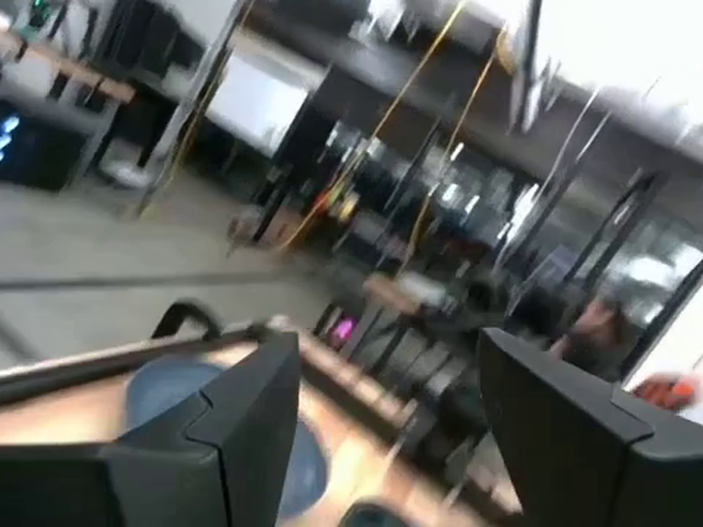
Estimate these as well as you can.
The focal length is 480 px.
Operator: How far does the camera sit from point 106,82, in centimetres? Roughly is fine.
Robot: about 354 cm
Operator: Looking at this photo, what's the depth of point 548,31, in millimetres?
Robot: about 3653 mm
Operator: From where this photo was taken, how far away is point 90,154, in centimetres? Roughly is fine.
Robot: about 371 cm
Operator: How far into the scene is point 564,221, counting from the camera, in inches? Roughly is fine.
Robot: about 166 in
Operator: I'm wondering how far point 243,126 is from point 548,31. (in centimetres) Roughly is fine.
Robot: about 294 cm
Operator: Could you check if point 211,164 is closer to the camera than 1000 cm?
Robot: yes
